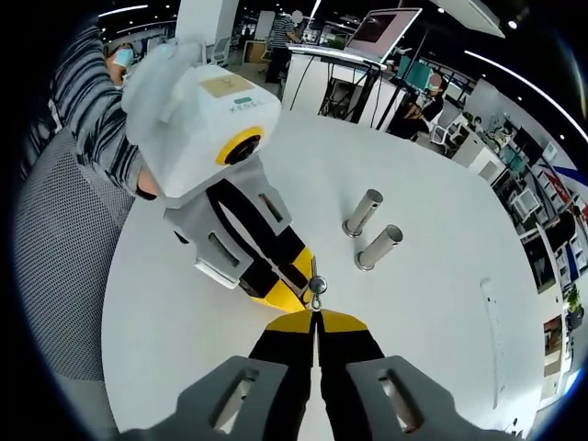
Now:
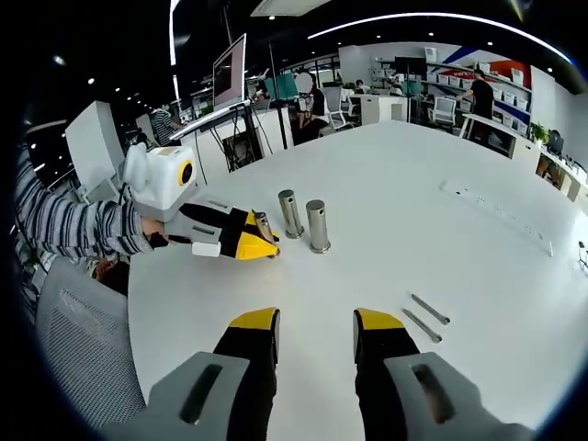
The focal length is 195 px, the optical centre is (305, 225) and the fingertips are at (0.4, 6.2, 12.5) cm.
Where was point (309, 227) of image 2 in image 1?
[371, 241]
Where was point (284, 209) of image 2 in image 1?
[362, 207]
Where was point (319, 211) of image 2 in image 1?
[393, 242]
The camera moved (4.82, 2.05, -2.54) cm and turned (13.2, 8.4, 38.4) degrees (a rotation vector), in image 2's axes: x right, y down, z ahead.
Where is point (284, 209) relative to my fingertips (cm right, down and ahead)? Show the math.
In image 1: (362, 207)
Lens distortion: small
Corrected for the turn = (362, 207) rotated by (-13.2, -8.4, -38.4) degrees = (325, 227)
Disparity in x = 325 - 284 = 41 px
Pixels from centre = 325 - 305 = 20 px
Depth = (focal length * move right - pixels from centre * move ahead) / disparity = (195 * 4.82 - 20 * (-2.54)) / 41 = (939.9 - (-50.8)) / 41 = 990.7 / 41 = 24.2 cm
Right of the camera = (x - centre x) * depth / focal length = (284 - 305) * 24.2 / 195 = -2.6 cm
Down from the camera = (y - centre y) * depth / focal length = (209 - 225) * 24.2 / 195 = -2.0 cm
Offset = (right, down, depth) - fingertips = (-2.6, -2.0, 24.2) - (0.4, 6.2, 12.5) = (-3.0, -8.2, 11.7) cm
Would closing now pinch that exact spot? no
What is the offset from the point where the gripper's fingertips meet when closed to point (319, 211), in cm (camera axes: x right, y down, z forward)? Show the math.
In image 1: (393, 242)
Lens distortion: too large to triangulate
Estimated depth ≈ 19.9 cm
Right of the camera = (x - centre x) * depth / focal length = (319 - 305) * 19.9 / 195 = 1.4 cm
Down from the camera = (y - centre y) * depth / focal length = (211 - 225) * 19.9 / 195 = -1.4 cm
Offset = (right, down, depth) - fingertips = (1.4, -1.4, 19.9) - (0.4, 6.2, 12.5) = (1.0, -7.6, 7.4) cm
Would closing now pinch that exact spot? no
